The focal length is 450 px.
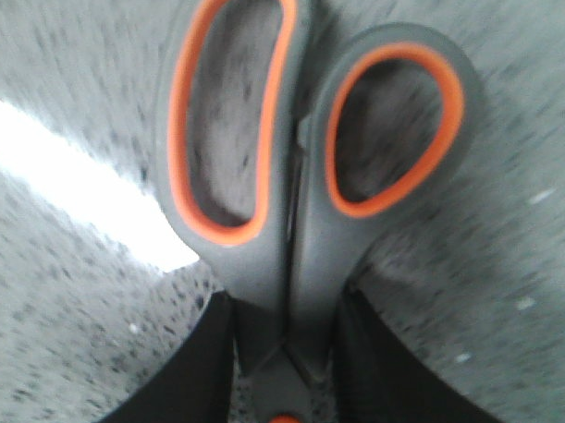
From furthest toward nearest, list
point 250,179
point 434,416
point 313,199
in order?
point 250,179, point 313,199, point 434,416

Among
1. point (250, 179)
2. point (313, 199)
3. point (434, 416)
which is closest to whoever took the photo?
point (434, 416)

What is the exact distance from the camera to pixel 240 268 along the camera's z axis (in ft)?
0.362

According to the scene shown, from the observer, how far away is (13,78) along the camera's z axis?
0.125 m

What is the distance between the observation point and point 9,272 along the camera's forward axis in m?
0.132

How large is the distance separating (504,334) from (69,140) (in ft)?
0.461

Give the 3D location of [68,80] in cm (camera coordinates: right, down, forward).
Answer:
(-5.9, -3.6, 12.6)

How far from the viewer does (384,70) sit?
12.8 cm

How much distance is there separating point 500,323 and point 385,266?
0.133ft

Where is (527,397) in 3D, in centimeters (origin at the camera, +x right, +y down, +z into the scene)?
(7.6, 5.8, 14.3)

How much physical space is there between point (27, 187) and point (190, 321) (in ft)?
0.195

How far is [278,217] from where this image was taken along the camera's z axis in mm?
111

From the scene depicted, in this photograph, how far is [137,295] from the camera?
0.439 ft

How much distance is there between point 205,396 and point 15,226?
0.295 feet

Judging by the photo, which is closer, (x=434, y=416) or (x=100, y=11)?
(x=434, y=416)

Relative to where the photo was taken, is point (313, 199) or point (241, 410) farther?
point (241, 410)

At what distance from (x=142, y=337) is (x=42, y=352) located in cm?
2.9

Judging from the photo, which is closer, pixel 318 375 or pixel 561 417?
pixel 318 375

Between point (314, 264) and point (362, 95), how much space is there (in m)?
0.052

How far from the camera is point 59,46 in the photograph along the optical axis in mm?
124

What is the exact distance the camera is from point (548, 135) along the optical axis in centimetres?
13.4

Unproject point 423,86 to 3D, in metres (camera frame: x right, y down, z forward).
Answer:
(0.040, -0.036, 0.128)

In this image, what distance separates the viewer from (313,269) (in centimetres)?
11.0
